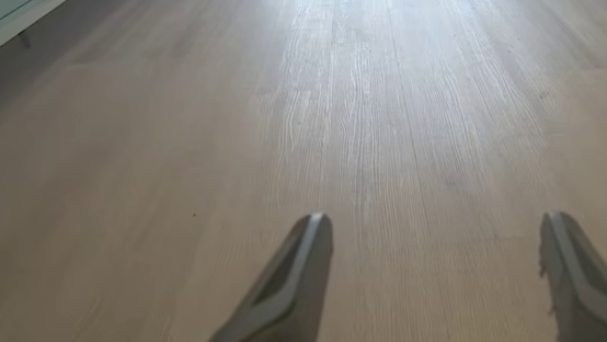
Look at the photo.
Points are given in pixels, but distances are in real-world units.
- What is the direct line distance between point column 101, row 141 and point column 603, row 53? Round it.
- 4 ft
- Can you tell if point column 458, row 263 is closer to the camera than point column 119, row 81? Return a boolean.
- true
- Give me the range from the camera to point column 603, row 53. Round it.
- 4 ft
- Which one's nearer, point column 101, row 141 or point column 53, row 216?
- point column 53, row 216
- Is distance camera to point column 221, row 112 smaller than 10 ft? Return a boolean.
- true
